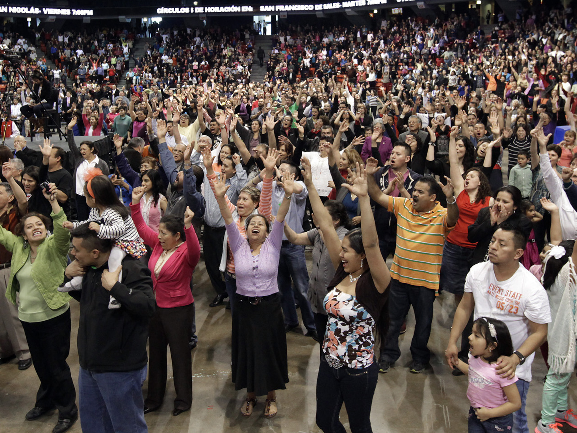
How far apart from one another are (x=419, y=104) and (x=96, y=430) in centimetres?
1223

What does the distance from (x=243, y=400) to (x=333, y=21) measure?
3319 cm

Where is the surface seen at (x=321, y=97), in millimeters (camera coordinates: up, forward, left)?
(2842, 14004, -797)

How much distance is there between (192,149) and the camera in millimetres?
6265

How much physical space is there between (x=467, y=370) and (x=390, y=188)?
8.70 feet

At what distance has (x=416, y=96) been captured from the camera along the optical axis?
15112mm

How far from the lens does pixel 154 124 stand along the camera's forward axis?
9.87m

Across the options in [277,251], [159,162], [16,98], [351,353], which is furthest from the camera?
[16,98]

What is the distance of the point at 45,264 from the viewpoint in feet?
13.6

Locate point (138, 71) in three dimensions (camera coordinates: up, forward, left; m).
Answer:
(6.84, 27.38, 7.10)

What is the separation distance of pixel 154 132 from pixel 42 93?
2.05 metres

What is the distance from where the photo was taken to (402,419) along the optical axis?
14.2ft

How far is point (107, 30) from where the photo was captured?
33.6 m

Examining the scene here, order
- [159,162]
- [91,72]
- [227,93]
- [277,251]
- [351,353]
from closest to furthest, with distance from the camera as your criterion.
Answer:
[351,353] → [277,251] → [159,162] → [227,93] → [91,72]

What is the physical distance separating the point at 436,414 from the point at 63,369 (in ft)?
9.28

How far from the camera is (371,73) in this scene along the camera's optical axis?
19.2 metres

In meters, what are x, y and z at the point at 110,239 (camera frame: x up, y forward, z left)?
(-0.13, 3.26, 1.01)

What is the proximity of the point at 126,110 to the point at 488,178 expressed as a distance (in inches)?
290

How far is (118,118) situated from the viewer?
1000 centimetres

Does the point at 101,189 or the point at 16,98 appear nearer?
the point at 101,189

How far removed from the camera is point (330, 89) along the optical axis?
17.4 m

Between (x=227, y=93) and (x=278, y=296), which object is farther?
(x=227, y=93)

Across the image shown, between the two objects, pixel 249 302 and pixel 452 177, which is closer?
pixel 249 302
